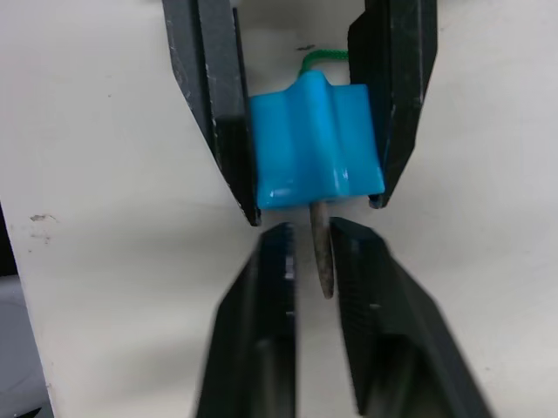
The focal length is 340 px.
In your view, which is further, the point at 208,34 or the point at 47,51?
the point at 47,51

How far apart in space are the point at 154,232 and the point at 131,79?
0.160 feet

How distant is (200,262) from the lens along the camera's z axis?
0.100 meters

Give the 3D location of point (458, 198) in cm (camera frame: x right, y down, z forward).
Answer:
(5.5, -0.2, 10.5)

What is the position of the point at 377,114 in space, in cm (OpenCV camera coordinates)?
(2.5, -2.3, 8.5)

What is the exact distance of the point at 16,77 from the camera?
0.104 meters

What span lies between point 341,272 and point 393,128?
0.121 feet

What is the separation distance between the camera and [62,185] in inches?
3.99

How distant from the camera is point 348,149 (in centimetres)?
8.6

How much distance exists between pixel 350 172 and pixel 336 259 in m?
0.023

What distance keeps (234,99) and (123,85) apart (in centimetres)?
5.3

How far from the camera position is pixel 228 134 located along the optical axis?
0.077 m

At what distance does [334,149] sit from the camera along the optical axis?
0.083 m

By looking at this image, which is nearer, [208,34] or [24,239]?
[208,34]

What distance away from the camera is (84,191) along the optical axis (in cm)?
10.2

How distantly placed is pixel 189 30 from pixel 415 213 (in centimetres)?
7.8

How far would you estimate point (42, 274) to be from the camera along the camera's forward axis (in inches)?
3.86

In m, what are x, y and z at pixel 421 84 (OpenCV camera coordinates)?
(0.033, -0.028, 0.078)

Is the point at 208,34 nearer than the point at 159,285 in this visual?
Yes

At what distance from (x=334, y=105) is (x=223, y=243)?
0.162 ft

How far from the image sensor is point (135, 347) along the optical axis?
0.097m
